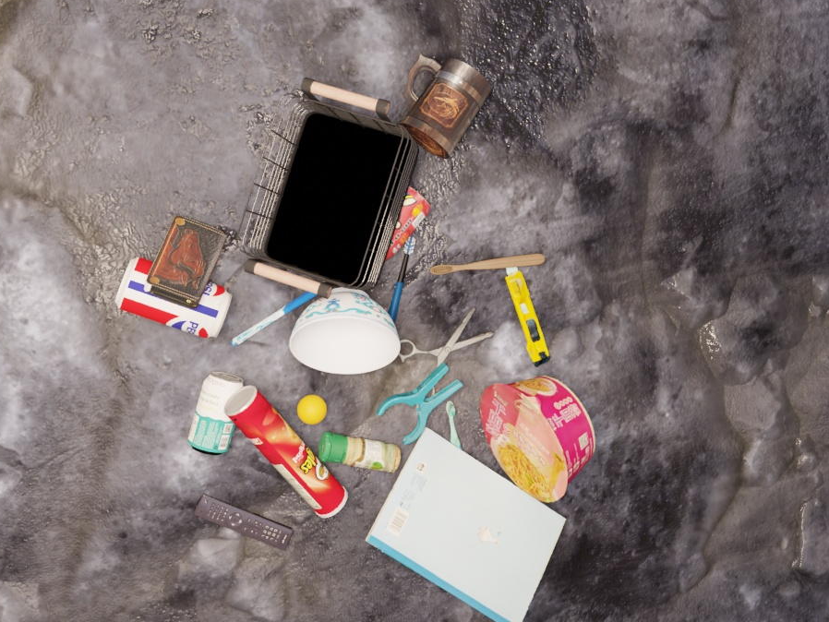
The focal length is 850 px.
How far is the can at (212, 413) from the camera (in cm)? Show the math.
Edge pixels: (227, 373), (204, 452)
Actual size: about 10.9 cm
Size in pixels = sqrt((227 - 204)^2 + (452 - 373)^2) = 82 px
Depth = focal length * actual size / size in pixels = 850 * 10.9 / 82 = 113.0 cm
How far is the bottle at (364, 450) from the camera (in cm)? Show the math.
Edge pixels: (318, 446), (401, 460)
Actual size: about 11.7 cm
Size in pixels = sqrt((401 - 318)^2 + (460 - 446)^2) = 84 px
Depth = focal length * actual size / size in pixels = 850 * 11.7 / 84 = 118.4 cm
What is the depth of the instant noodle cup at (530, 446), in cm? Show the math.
Edge pixels: (540, 376), (541, 501)
Actual size: about 17.5 cm
Size in pixels = sqrt((541 - 540)^2 + (501 - 376)^2) = 125 px
Depth = focal length * actual size / size in pixels = 850 * 17.5 / 125 = 119.0 cm
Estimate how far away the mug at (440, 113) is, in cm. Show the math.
Edge pixels: (465, 62), (416, 142)
Actual size: about 12.5 cm
Size in pixels = sqrt((465 - 416)^2 + (142 - 62)^2) = 94 px
Depth = focal length * actual size / size in pixels = 850 * 12.5 / 94 = 113.0 cm
